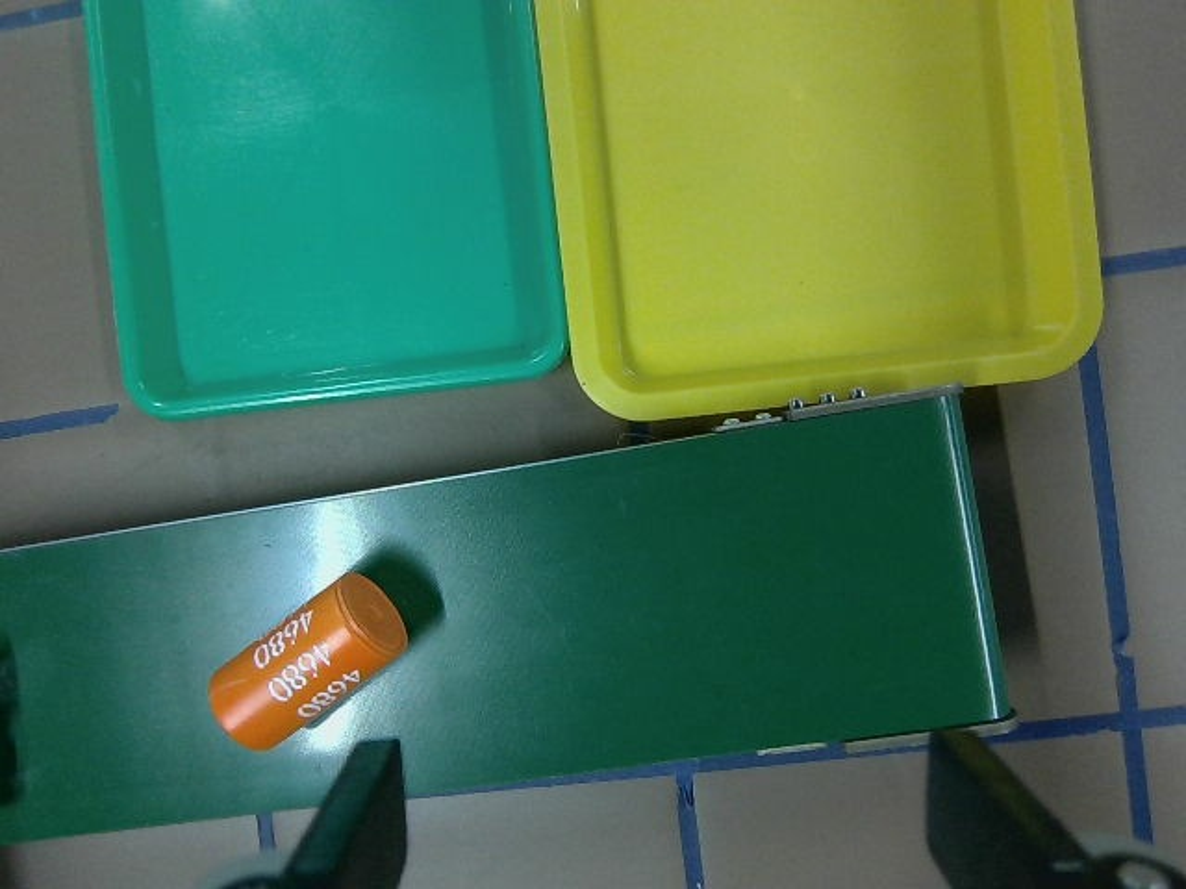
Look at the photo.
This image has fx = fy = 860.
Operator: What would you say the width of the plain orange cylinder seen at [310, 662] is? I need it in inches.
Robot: Maybe 1.9 in.
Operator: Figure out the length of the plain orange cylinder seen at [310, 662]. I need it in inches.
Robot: It's 3.8 in long.
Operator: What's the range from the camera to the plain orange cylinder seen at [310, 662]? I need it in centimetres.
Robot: I'd say 39.8 cm.
